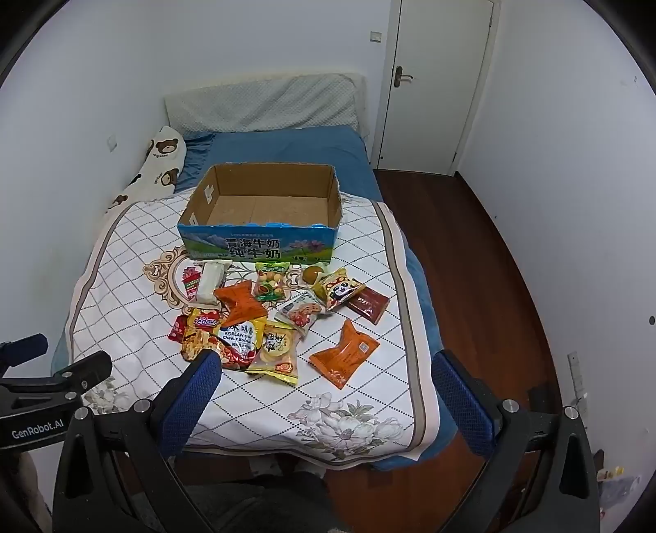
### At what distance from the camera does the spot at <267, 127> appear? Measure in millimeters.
1620

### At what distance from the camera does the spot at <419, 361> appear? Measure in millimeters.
415

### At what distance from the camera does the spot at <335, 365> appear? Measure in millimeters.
396

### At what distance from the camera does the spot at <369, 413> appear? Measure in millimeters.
357

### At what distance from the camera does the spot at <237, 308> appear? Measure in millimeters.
435

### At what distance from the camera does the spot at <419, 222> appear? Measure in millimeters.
1730

